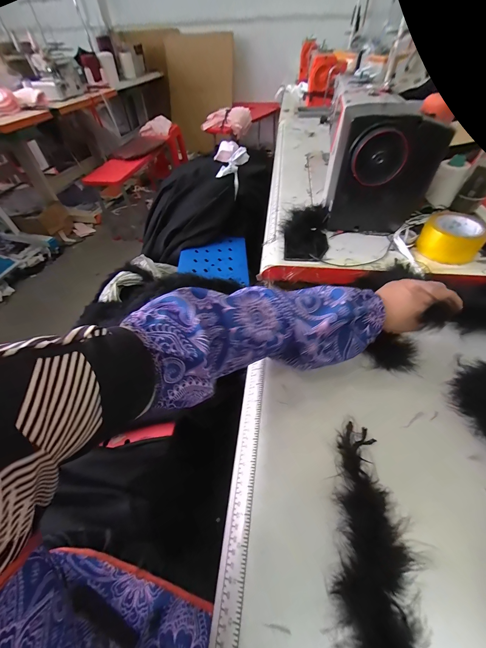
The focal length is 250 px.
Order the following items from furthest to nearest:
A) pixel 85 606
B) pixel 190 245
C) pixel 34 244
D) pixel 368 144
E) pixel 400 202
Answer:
pixel 34 244 > pixel 190 245 > pixel 400 202 > pixel 368 144 > pixel 85 606

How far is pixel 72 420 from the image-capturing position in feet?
0.51

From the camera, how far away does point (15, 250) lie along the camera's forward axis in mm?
1962

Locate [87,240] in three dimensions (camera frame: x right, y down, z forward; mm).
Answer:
(-1243, -669, 2023)

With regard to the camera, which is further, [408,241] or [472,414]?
[408,241]

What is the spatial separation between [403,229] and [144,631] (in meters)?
0.80

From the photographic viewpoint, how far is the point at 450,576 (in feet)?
0.75

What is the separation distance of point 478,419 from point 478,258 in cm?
37.6

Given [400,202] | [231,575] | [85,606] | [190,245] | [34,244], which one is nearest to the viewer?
[231,575]

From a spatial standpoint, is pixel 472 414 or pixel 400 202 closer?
pixel 472 414

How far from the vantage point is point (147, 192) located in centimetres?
240.9

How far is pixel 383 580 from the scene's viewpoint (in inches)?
8.75

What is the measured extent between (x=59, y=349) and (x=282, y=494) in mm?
251

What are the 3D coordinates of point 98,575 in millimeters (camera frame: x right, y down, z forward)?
(-190, 332, 334)

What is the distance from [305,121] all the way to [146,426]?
1.50 metres

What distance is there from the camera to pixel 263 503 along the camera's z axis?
0.27m

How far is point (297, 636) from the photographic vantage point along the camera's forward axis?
0.21 metres

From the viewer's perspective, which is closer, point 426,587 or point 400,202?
point 426,587

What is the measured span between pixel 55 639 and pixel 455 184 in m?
0.95

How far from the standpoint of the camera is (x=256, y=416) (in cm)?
33.3

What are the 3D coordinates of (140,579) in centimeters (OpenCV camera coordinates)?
(-13.8, 34.5, 34.2)

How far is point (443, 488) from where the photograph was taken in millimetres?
271

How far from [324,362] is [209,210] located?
3.055 feet
